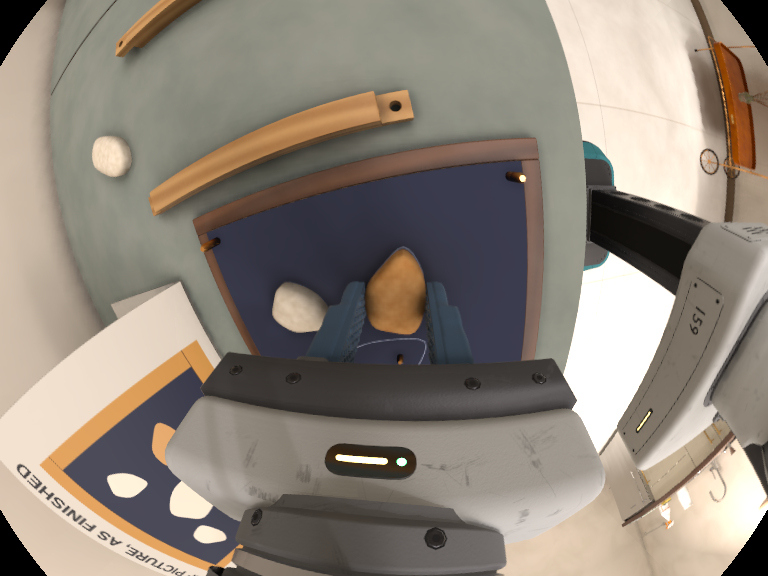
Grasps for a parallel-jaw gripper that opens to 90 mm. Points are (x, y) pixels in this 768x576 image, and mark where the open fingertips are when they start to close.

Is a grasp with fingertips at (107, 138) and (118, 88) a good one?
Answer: No

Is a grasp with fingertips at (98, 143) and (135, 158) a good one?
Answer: Yes

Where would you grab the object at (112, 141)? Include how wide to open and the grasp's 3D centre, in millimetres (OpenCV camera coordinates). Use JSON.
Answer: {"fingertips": [[111, 181], [118, 125]], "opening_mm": 59, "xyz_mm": [-267, -132, 141]}

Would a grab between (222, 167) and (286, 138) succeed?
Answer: No

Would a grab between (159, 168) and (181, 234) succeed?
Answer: No

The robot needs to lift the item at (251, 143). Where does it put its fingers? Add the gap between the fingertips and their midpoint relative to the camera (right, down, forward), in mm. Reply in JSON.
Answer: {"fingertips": [[241, 128], [254, 182]], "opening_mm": 41, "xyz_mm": [-91, -89, 147]}

